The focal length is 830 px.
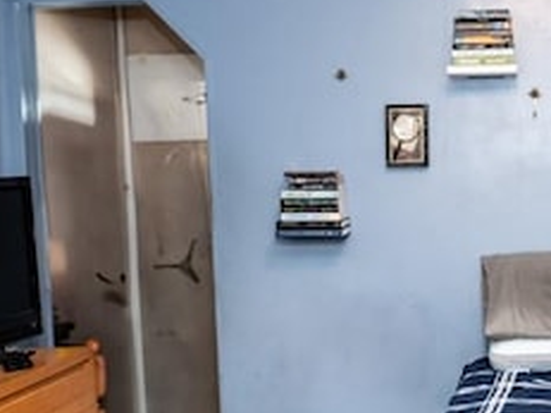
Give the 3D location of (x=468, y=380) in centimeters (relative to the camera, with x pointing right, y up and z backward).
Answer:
(63, -57, -265)

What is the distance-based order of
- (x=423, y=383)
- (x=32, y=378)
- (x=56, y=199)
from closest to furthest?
(x=32, y=378) < (x=423, y=383) < (x=56, y=199)

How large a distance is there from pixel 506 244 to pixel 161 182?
175 cm

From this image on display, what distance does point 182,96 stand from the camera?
13.3 ft

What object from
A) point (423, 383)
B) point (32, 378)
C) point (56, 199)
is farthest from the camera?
point (56, 199)

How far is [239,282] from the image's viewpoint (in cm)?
338

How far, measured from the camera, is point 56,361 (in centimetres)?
284

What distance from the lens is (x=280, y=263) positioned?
3.32 metres

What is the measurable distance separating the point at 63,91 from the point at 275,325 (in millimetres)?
1454

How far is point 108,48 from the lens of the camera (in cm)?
414

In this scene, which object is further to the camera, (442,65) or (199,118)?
(199,118)

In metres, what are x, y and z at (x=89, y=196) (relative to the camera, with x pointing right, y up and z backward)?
(-0.83, 0.04, -4.06)

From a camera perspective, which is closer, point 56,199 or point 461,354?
point 461,354

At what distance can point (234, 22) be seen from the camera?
335 centimetres

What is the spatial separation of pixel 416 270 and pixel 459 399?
826mm

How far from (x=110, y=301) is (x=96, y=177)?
592mm

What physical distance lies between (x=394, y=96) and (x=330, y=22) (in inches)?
14.9

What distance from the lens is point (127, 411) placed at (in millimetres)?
4151

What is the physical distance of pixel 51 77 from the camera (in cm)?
384

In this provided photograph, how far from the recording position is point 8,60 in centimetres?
361

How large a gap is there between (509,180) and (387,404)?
3.27ft

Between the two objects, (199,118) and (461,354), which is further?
(199,118)

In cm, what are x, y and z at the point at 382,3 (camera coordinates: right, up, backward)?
(42, 77, -318)
